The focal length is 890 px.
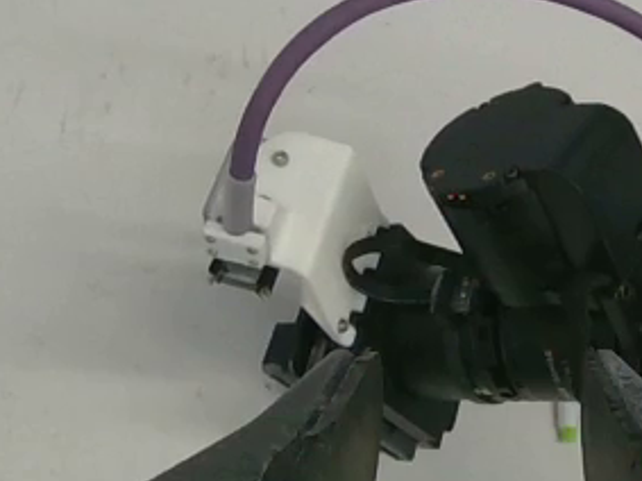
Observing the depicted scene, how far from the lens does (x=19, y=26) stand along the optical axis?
542 millimetres

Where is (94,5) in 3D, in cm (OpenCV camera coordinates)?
(-13.1, -13.8, 55.6)

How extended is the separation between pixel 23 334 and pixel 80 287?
0.036 m

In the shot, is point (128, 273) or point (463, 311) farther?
point (128, 273)

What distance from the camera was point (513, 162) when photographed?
267 mm

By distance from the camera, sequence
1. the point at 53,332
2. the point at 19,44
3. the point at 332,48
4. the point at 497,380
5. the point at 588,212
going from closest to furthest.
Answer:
the point at 588,212
the point at 497,380
the point at 53,332
the point at 19,44
the point at 332,48

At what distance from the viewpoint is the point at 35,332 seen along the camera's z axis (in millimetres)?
469

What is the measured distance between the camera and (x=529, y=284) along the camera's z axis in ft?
0.959

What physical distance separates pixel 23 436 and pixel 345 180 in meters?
0.218

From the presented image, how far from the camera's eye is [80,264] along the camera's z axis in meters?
0.487

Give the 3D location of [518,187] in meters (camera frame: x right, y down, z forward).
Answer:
(0.060, -0.016, 0.265)

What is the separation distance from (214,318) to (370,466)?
34.8cm

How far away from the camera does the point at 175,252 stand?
498 mm

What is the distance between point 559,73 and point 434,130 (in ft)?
0.360

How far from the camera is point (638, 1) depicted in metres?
0.644

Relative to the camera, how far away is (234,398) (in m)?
0.469

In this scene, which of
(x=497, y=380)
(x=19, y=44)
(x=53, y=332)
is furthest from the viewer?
(x=19, y=44)

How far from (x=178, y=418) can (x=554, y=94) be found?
0.267m

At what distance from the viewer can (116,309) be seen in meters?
0.480

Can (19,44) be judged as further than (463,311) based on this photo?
Yes

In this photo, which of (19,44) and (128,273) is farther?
(19,44)

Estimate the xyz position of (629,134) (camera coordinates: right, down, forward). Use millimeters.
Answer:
(99, -34, 274)

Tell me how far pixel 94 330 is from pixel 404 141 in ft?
0.696
